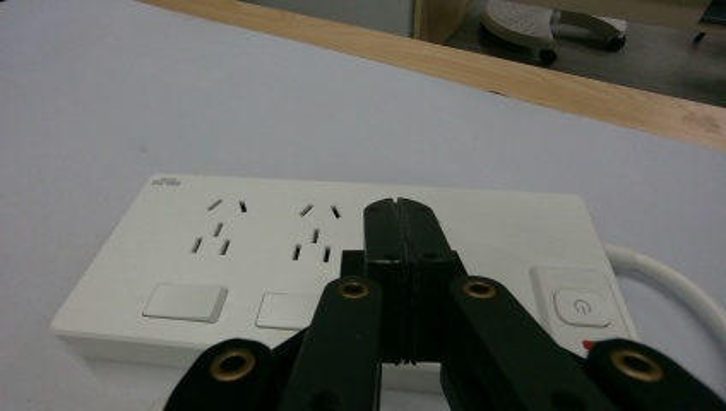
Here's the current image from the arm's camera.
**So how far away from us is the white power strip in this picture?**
Seen from the camera, the white power strip lies at a depth of 15.3 cm.

